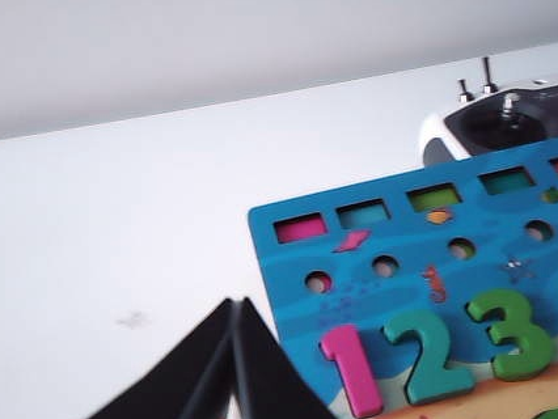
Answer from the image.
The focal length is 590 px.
Estimate the camera's range to the spot at [337, 386]. Measure in cm.
25.0cm
Estimate the camera's range to the spot at [165, 232]. Measure in cm.
41.5cm
Estimate the camera's range to the spot at [106, 128]. Measure in cm.
56.2cm
